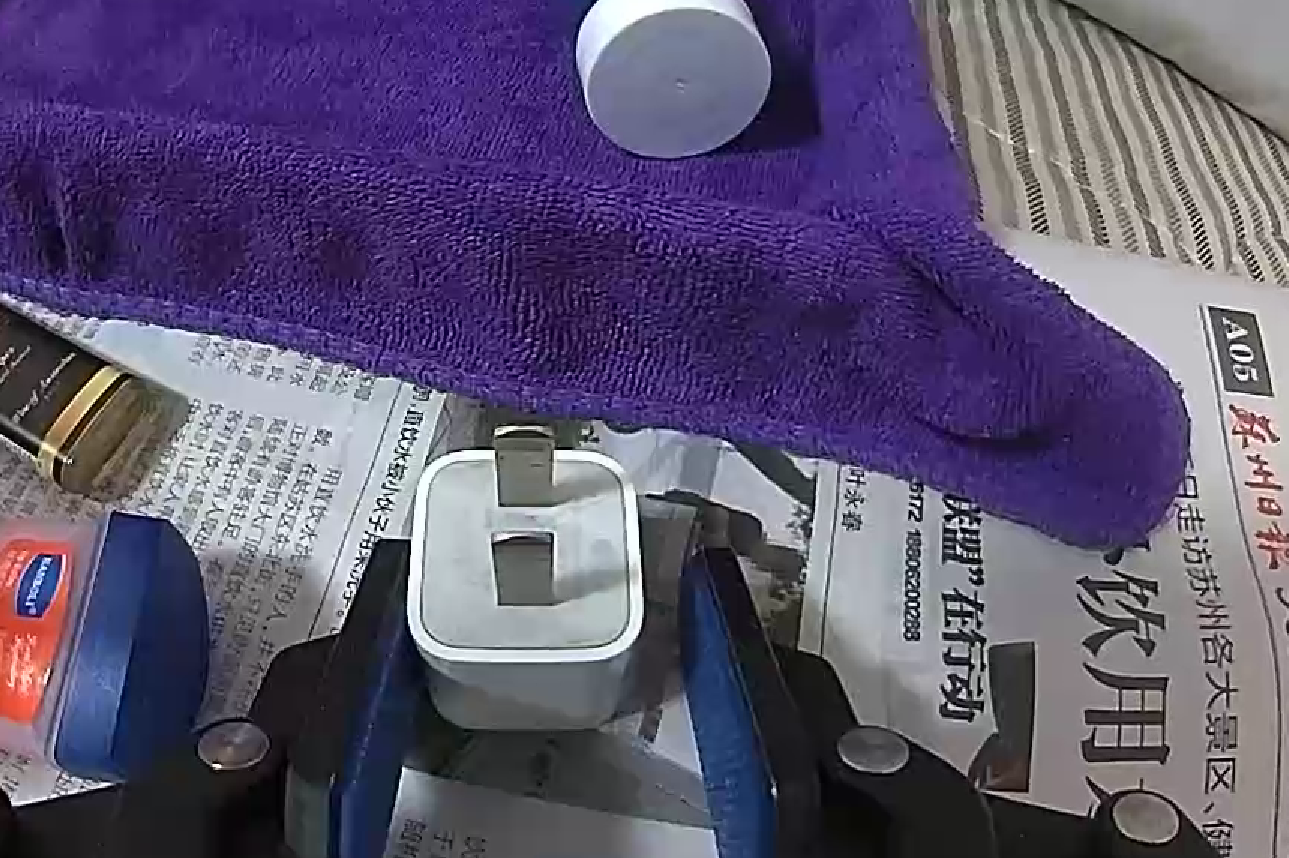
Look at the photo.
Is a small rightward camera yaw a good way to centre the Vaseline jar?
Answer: no
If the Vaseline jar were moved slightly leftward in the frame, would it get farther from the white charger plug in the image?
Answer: yes
